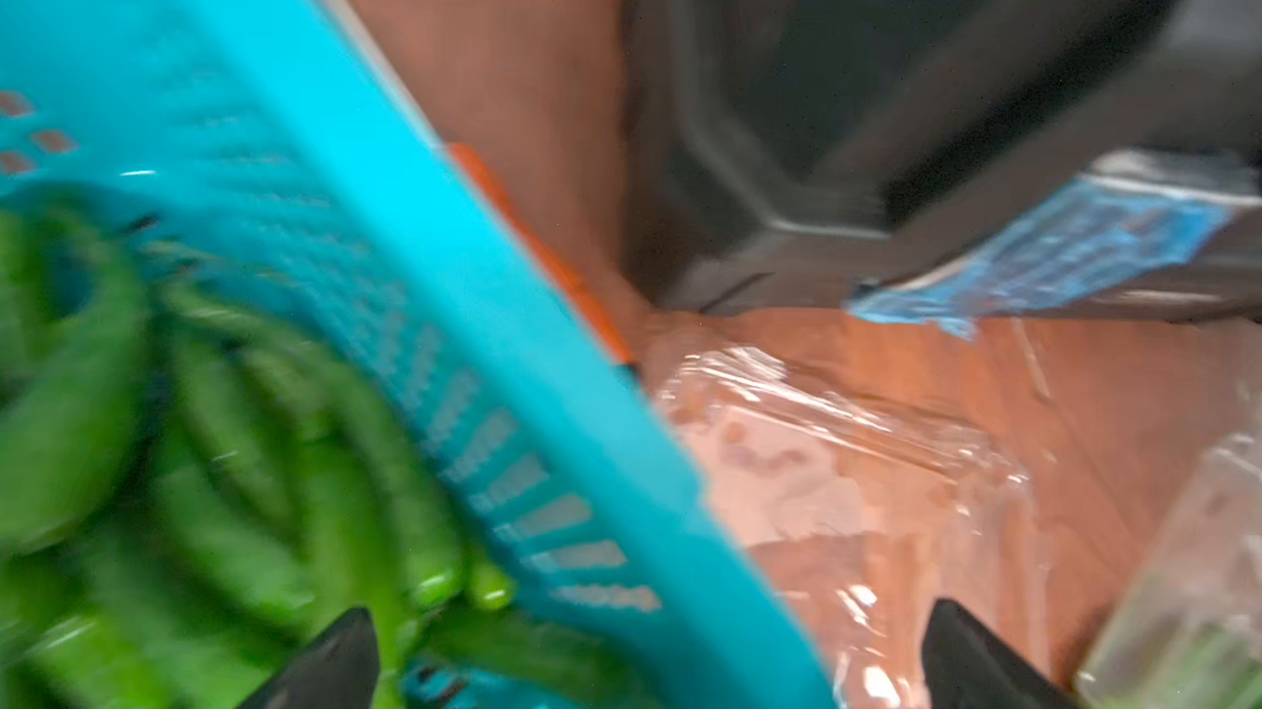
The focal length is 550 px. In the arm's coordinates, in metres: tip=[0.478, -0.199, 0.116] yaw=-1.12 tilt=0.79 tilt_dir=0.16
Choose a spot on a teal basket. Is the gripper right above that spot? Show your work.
Teal basket: pixel (110, 46)
Spot straight below the gripper: (643, 604)
Offset right in the picture ≈ -0.118 m
Offset up in the picture ≈ 0.109 m
Picture right, in the arm's axes = (cos(yaw), sin(yaw)) = (cos(-1.12), sin(-1.12)) = (0.436, -0.900)
Picture up, in the arm's axes = (-sin(yaw), cos(yaw)) = (0.900, 0.436)
Move = offset right * picture right + offset up * picture up = -0.118 * (0.436, -0.900) + 0.109 * (0.900, 0.436) = (0.047, 0.154) m
Target = tip + move = (0.478, -0.199) + (0.047, 0.154) = (0.525, -0.045) m
Distance to move = sqrt(0.047^2 + 0.154^2) = 0.161 m
Lined up (within 0.02 m)? 0.161 >= 0.02, so no
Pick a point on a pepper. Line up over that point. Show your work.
Pepper: pixel (231, 550)
Spot straight below the gripper: (643, 604)
Offset right in the picture ≈ -0.087 m
Offset up in the picture ≈ 0.006 m
Picture right, in the arm's axes = (cos(yaw), sin(yaw)) = (cos(-1.12), sin(-1.12)) = (0.436, -0.900)
Picture up, in the arm's axes = (-sin(yaw), cos(yaw)) = (0.900, 0.436)
Move = offset right * picture right + offset up * picture up = -0.087 * (0.436, -0.900) + 0.006 * (0.900, 0.436) = (-0.033, 0.081) m
Target = tip + move = (0.478, -0.199) + (-0.033, 0.081) = (0.445, -0.118) m
Distance to move = sqrt((-0.033)^2 + 0.081^2) = 0.087 m
Lined up before moving (within 0.02 m)? 0.087 >= 0.02, so no
